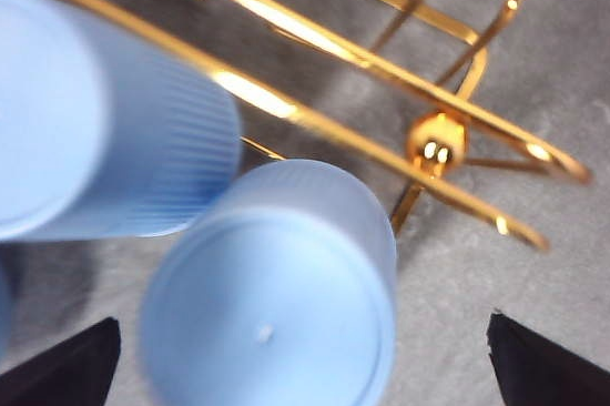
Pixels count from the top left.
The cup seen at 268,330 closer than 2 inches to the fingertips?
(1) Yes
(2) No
1
